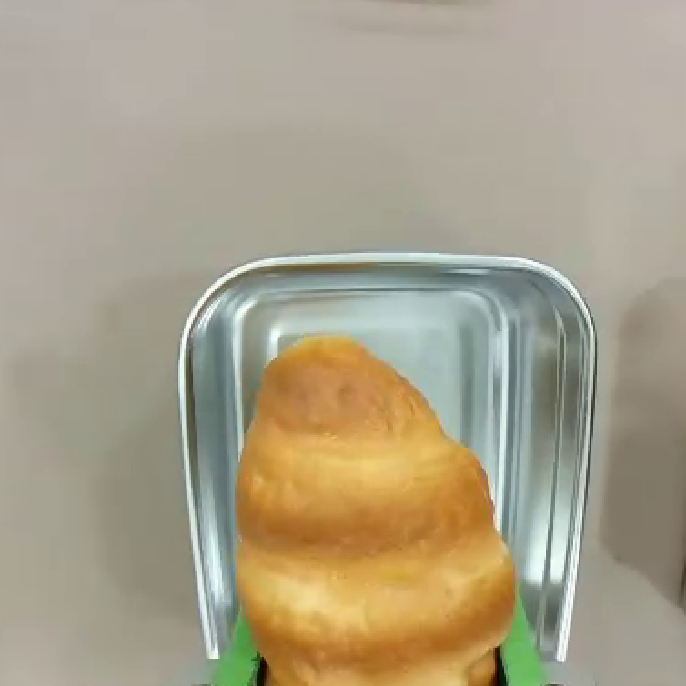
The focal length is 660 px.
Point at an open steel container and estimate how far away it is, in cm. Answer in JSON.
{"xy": [544, 421], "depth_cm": 23.2}
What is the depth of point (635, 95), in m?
0.235
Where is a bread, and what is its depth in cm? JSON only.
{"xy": [372, 564], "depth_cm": 10.3}
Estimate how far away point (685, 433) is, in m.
0.280
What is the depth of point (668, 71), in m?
0.234
